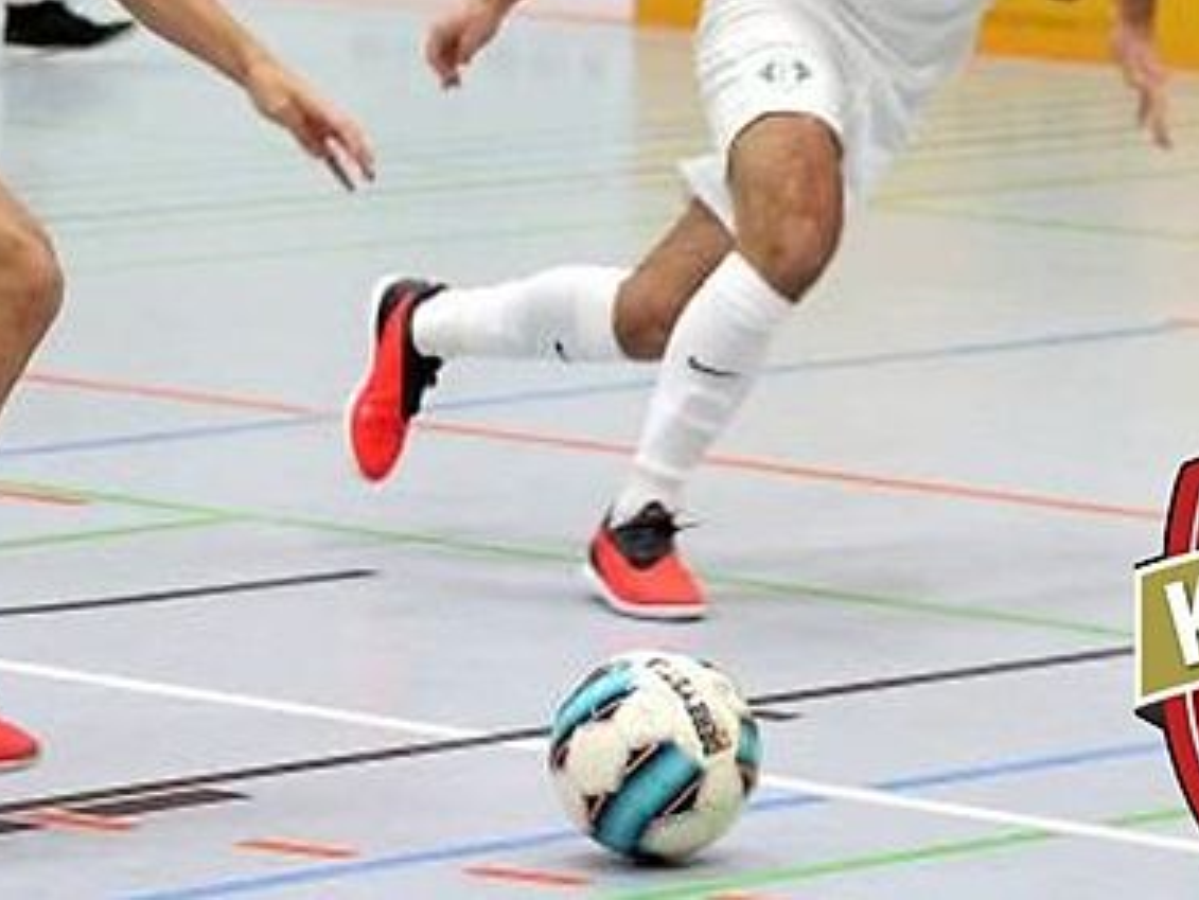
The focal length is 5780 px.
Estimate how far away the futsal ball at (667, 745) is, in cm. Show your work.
Edge pixels: (545, 758), (763, 758)
Actual size ~ 26.6 cm
Apparent size = 763 - 545 = 218 px
Depth = focal length * actual size / apparent size = 5780 * 26.6 / 218 = 705.3 cm
